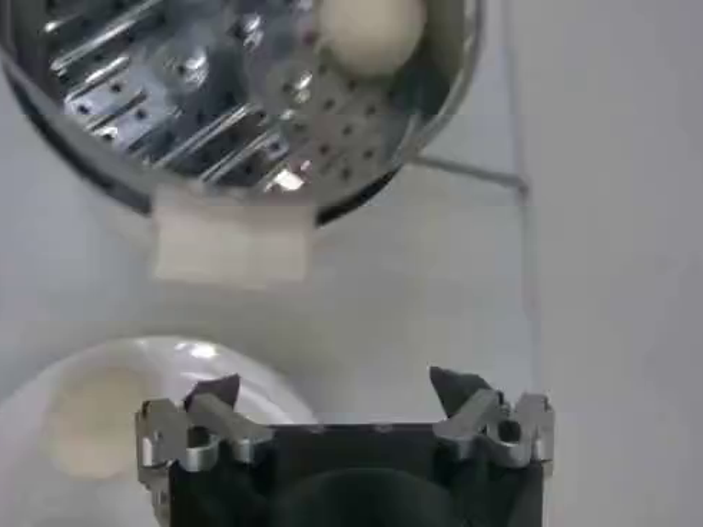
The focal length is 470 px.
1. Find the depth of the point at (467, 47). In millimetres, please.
Approximately 305 mm
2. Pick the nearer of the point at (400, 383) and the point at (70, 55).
The point at (70, 55)
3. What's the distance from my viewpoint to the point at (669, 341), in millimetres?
Approximately 570 mm
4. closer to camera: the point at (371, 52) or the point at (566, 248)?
The point at (371, 52)
